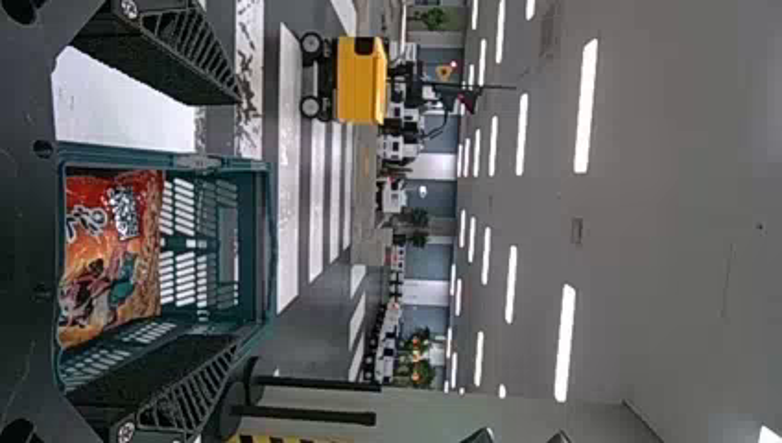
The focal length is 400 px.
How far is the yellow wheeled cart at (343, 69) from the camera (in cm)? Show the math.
Physical size ≈ 69.6 cm
Edges: (343, 37), (343, 120)
Size in the image = 120 − 37 = 83 px
Depth = focal length × physical size / size in the image = 400 × 69.6 / 83 = 335.4 cm
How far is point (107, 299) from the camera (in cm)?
36.8
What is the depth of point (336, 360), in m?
5.892
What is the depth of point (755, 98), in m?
1.964
